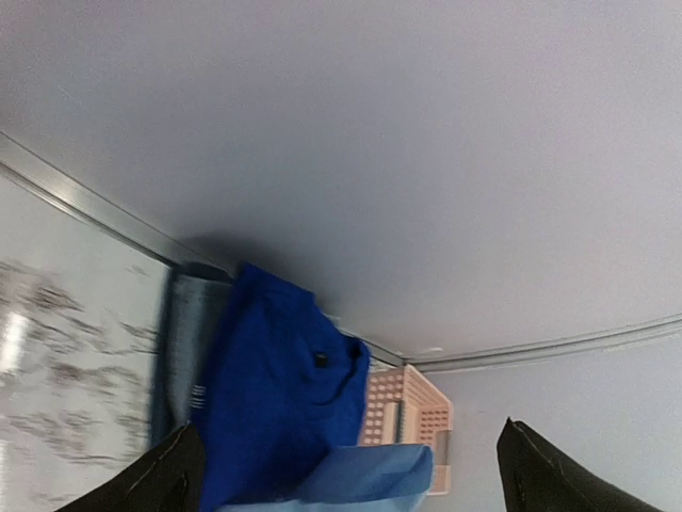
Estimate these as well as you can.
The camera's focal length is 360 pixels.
<question>Find the depth of the spot at pixel (70, 371). Give it in inches. Roughly is fine.</question>
<answer>8 inches</answer>
<question>Order the spot at pixel (481, 293) and the spot at pixel (410, 395) by distance to the camera: which is closest?</question>
<answer>the spot at pixel (481, 293)</answer>
<question>Distance, the spot at pixel (611, 355) to the spot at pixel (481, 293)? Give it in inches. Roughly is fine.</question>
<answer>17 inches</answer>
<question>Roughly how far is the spot at pixel (68, 374) from the spot at pixel (410, 395) in the actual scene? Give it in inches. Roughly is fine.</question>
<answer>25 inches</answer>
<question>How far back from the lens is the spot at pixel (416, 269)? Give it in inches. Roughly is fine.</question>
<answer>15 inches</answer>
